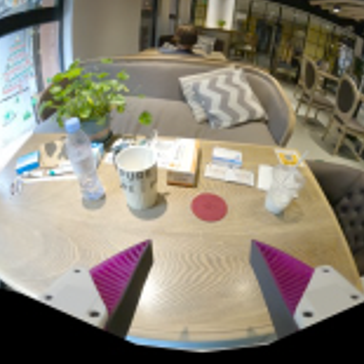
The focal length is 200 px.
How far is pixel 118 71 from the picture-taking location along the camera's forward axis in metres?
1.436

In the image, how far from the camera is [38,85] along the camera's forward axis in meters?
1.478

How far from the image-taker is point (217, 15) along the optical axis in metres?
3.667

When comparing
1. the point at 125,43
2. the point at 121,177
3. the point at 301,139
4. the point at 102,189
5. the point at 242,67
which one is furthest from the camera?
the point at 125,43

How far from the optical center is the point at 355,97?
1454 mm

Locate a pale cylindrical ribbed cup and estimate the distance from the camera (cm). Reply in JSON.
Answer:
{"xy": [137, 177], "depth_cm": 41.4}

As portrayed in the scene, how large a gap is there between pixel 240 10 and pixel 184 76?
5065mm

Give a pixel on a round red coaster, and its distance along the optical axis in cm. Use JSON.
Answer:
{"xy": [209, 208], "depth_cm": 51.1}

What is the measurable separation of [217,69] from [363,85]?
5.831m

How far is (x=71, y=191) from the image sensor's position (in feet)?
1.713

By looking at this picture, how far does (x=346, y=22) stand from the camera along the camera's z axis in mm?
2966

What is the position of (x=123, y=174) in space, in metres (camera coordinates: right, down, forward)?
(-0.123, -0.013, 0.418)

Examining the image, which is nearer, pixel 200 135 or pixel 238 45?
pixel 200 135

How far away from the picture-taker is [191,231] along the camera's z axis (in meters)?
0.459

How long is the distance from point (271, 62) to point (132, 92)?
17.143 ft

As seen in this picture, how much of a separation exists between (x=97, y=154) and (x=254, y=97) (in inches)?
44.67

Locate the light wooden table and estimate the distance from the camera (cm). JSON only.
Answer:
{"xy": [209, 257], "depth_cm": 41.1}

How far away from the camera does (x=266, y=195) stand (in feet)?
1.692

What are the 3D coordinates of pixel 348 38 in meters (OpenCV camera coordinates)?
(5.122, -4.427, 3.435)
